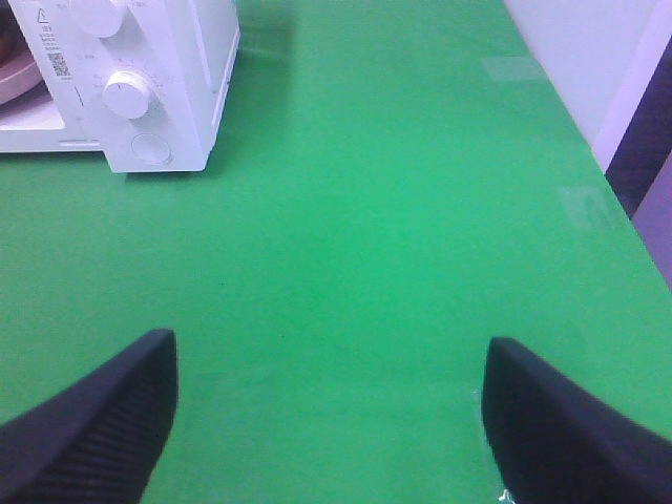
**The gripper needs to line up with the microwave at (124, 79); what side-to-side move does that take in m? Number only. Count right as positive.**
-0.164

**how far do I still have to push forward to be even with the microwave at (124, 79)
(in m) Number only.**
0.348

